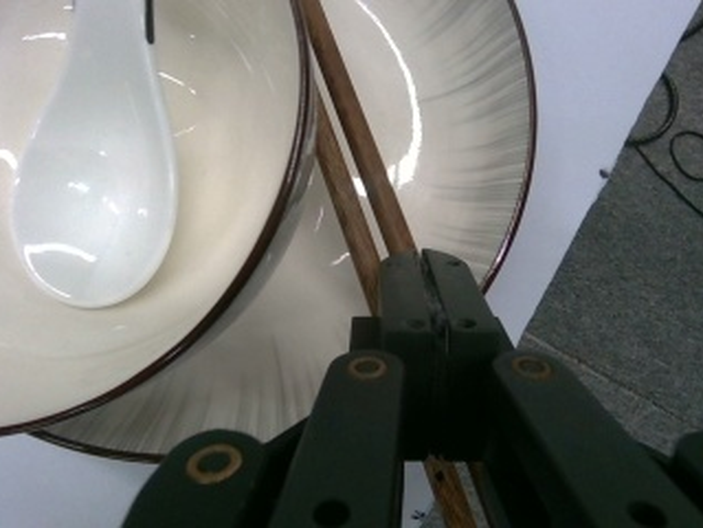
**Looking at this photo, what's the depth of pixel (394, 95)?**
~0.150 m.

**How far away does pixel (170, 434) sit from the point where this was shot?**
~0.123 m.

**Distance from pixel (247, 423) to pixel (170, 434)?**
~0.019 m.

**Camera-to-pixel (348, 293) range?**
~0.143 m.

**Give the depth of pixel (247, 423) relative to the camera.**
~0.124 m.

**Distance from camera: which is greater, pixel (486, 221) or pixel (436, 313)?**
Pixel (486, 221).

**How far away from the viewer does pixel (209, 137) sit?**
~0.145 m.

**Not the pixel distance, the real one: how far is pixel (486, 221) from pixel (436, 313)?**
~0.052 m.

